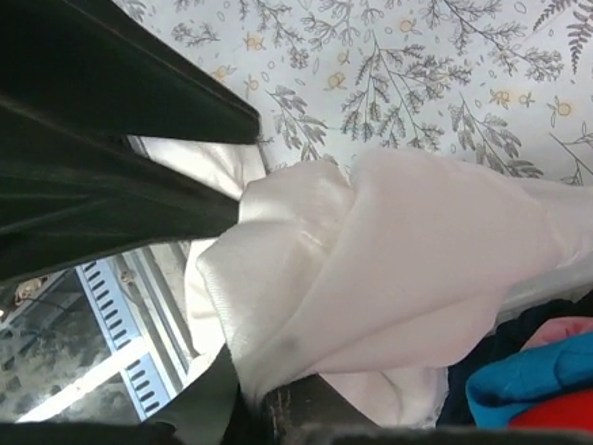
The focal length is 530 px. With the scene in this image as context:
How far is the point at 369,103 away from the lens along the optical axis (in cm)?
43.7

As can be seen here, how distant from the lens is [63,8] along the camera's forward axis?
11.3cm

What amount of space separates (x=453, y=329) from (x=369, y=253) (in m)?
0.04

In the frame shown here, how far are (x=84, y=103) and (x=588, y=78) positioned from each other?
0.36 m

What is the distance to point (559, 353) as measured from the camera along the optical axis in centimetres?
24.5

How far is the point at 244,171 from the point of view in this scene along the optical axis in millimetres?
456

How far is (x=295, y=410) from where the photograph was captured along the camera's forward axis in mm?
78

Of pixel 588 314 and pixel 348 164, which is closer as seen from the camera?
pixel 588 314

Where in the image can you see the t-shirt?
(424,261)

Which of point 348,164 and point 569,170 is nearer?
point 569,170

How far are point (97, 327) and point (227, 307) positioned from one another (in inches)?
17.85

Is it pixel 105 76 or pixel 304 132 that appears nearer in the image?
pixel 105 76

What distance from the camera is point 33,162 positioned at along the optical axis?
10.1 cm

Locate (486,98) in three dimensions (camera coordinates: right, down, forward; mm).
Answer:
(140, -91, 405)

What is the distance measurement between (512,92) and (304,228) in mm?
329

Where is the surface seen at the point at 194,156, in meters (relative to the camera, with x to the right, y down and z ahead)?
(-0.088, -0.056, 0.455)

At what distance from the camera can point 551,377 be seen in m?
0.25

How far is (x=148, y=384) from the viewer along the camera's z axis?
1.586 ft
